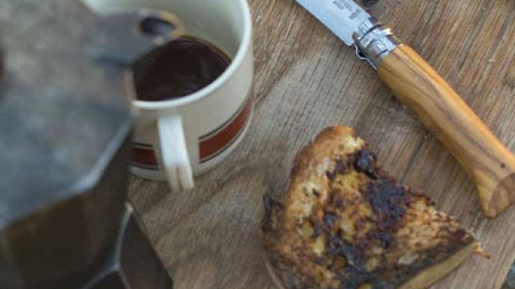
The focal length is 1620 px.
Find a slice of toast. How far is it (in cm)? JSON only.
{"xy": [355, 237], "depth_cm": 70.5}
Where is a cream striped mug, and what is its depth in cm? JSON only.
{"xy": [185, 74], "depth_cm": 72.9}
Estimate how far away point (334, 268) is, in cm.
69.9
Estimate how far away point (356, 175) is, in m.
0.72
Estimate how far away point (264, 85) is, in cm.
76.4
